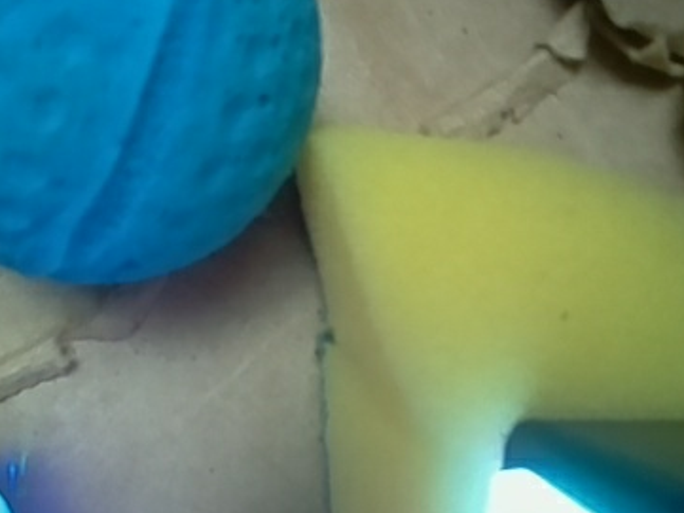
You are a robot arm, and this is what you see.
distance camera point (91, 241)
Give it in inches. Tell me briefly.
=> Close to 1.8 inches.
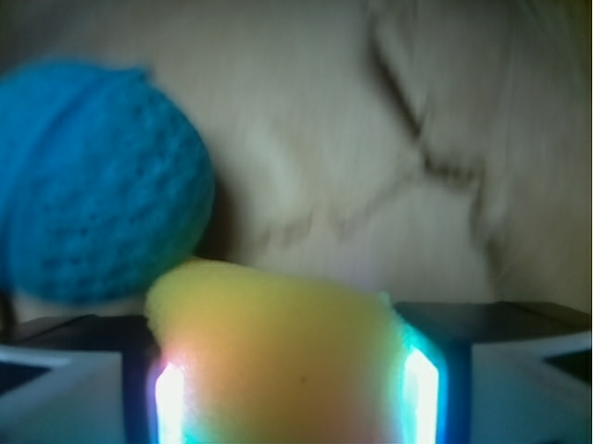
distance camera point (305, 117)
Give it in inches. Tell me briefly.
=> Close to 2.9 inches.
